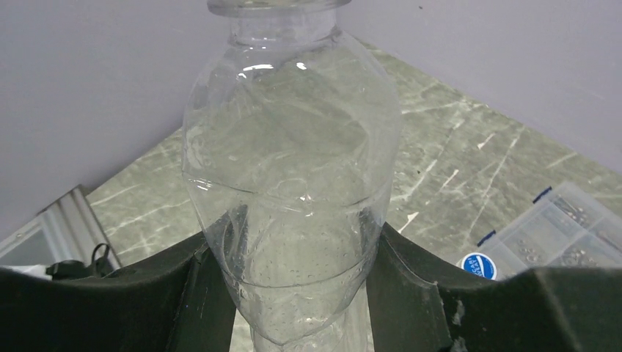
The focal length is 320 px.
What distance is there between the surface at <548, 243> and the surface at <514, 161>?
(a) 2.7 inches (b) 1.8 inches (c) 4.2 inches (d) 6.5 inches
(d) 6.5 inches
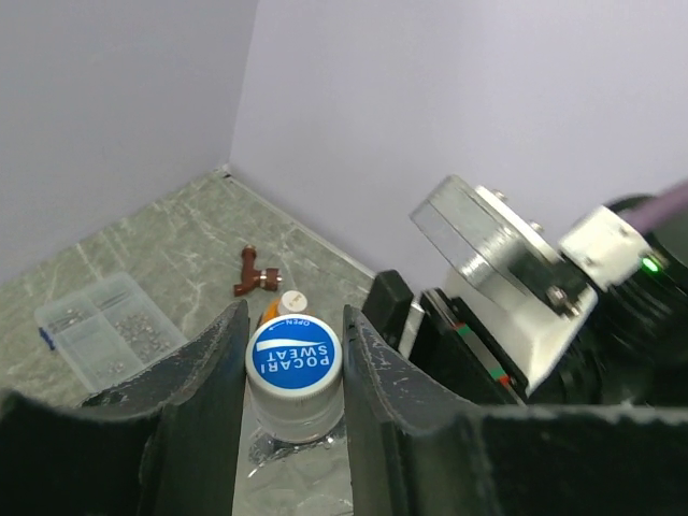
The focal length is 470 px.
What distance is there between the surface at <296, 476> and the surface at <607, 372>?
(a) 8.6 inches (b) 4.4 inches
(a) 8.6 inches
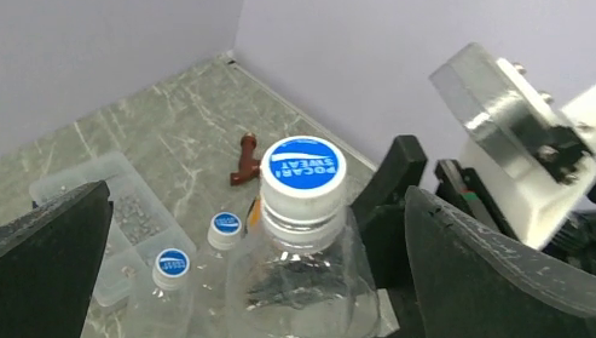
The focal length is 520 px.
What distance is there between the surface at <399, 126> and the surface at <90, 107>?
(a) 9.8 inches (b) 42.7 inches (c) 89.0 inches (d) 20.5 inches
(d) 20.5 inches
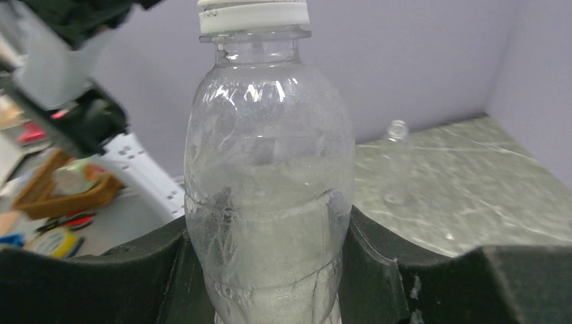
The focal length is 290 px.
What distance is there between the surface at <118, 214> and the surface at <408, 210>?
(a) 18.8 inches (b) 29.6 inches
(b) 29.6 inches
